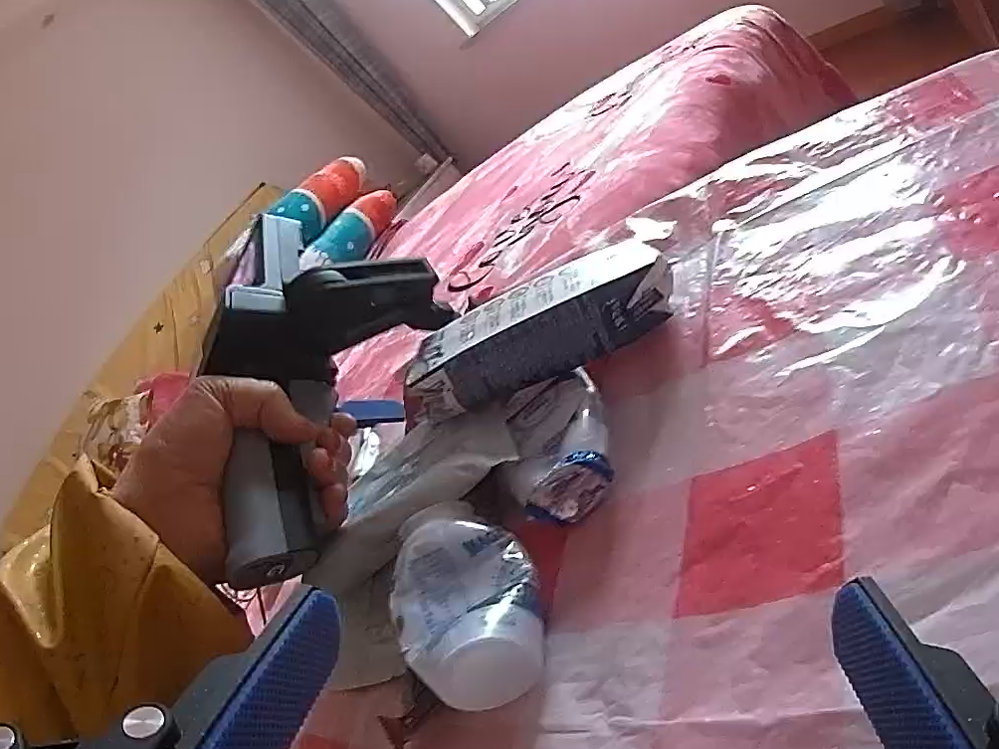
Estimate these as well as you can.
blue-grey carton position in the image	(x=547, y=332)
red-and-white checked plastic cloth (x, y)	(x=935, y=397)
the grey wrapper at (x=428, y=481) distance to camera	10.2 in
